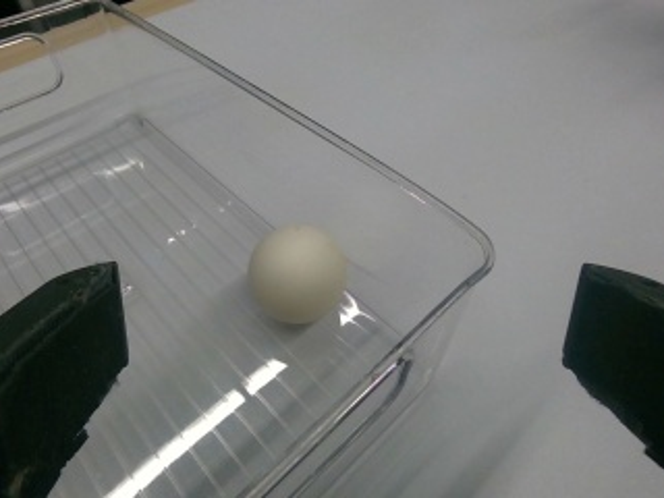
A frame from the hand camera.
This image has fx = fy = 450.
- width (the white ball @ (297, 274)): 3.8 cm
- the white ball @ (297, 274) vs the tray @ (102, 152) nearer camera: The white ball
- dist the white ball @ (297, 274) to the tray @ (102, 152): 17.6 cm
